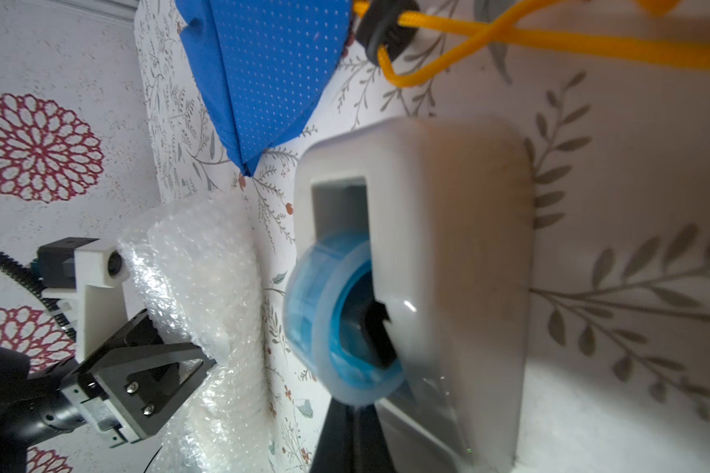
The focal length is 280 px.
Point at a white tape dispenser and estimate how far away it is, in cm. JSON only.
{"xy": [406, 310], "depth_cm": 6.2}
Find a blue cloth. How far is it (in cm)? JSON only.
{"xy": [262, 49], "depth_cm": 13.6}
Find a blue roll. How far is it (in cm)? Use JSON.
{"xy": [328, 291], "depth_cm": 6.7}
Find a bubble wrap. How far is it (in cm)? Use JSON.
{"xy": [187, 249], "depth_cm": 17.5}
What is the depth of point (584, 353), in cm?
7.9
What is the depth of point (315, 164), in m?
0.077
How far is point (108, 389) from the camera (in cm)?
19.6
